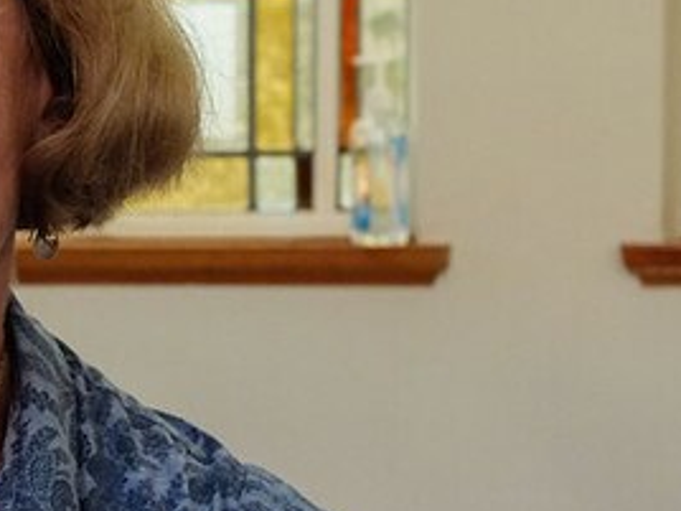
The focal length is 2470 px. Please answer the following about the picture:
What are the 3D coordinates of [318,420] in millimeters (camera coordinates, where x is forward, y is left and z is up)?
(3773, 33, -251)

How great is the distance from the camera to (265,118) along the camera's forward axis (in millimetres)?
3991

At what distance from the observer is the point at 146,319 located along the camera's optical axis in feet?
12.6

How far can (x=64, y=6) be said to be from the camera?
1.51 metres

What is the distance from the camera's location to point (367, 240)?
3.77 m

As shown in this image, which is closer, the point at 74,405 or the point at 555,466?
the point at 74,405

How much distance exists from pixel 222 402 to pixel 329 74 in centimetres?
55

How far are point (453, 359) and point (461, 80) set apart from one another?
42 centimetres

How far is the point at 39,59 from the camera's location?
1529 mm

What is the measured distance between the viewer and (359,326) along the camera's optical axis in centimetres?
376

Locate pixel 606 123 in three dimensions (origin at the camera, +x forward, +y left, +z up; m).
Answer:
(3.67, -0.39, 0.19)

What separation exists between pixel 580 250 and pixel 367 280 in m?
0.32

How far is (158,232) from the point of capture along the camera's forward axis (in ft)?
13.1

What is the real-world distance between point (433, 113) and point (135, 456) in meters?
2.19

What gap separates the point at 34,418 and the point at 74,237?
92.6 inches

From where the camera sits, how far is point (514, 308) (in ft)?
12.2

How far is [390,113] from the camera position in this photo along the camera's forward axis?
12.8 feet

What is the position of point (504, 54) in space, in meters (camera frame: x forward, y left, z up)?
(3.69, -0.24, 0.30)

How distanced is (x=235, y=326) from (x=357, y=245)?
0.78 feet

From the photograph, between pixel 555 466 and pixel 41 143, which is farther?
pixel 555 466
